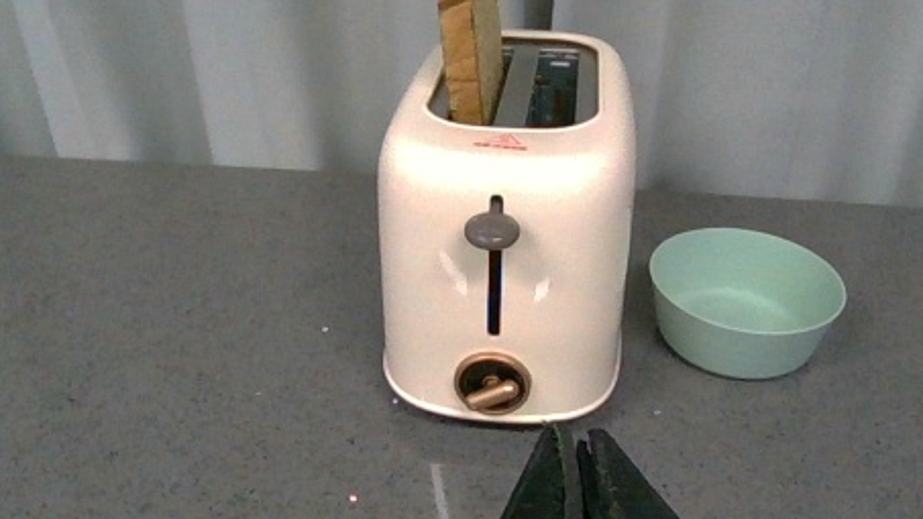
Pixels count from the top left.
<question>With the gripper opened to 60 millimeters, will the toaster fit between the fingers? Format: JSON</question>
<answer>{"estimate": false}</answer>
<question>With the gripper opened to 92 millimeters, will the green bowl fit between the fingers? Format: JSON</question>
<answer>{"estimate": false}</answer>
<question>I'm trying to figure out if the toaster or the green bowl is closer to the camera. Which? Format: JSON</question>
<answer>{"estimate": "toaster"}</answer>
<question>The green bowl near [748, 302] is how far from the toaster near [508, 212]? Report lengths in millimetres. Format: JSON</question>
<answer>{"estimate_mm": 264}</answer>
